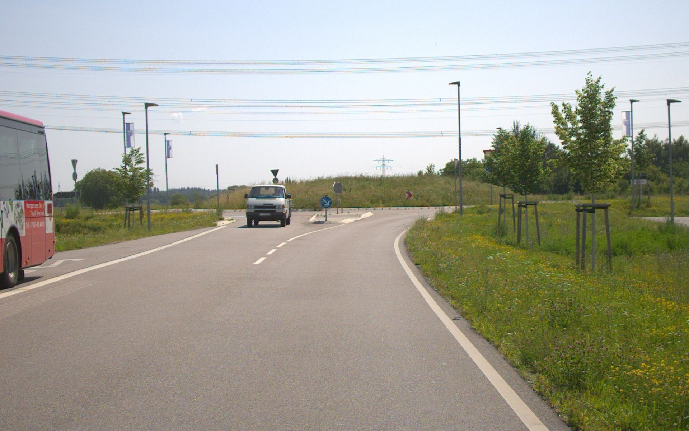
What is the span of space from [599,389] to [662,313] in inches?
156

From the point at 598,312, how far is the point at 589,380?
460 centimetres

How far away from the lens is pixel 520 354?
37.5 ft

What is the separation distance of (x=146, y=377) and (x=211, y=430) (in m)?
2.35

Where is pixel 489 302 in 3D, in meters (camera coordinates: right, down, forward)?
(1.91, 1.18, 15.97)

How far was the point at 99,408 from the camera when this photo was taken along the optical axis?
338 inches

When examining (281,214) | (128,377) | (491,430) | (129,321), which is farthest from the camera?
(281,214)

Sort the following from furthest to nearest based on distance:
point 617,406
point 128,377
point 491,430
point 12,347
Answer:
point 12,347 > point 128,377 > point 617,406 > point 491,430

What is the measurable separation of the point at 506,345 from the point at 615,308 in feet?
7.34

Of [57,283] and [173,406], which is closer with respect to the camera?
[173,406]

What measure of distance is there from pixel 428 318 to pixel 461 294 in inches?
145

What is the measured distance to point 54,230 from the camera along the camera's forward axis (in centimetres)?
2255

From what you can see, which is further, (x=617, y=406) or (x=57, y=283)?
(x=57, y=283)

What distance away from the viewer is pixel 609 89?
1037 inches

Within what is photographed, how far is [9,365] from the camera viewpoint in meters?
10.8

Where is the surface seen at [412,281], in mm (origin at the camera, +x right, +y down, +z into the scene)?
(1228, 1222, 21392)

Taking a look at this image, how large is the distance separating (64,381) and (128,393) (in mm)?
830

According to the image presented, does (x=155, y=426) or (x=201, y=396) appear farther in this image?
(x=201, y=396)

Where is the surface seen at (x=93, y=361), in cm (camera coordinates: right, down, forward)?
(-220, 132, 1087)

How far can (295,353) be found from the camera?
11.5 meters

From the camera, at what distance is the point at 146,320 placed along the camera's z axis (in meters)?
14.5

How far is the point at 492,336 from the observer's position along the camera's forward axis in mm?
13156

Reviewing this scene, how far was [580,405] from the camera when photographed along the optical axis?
28.3 feet
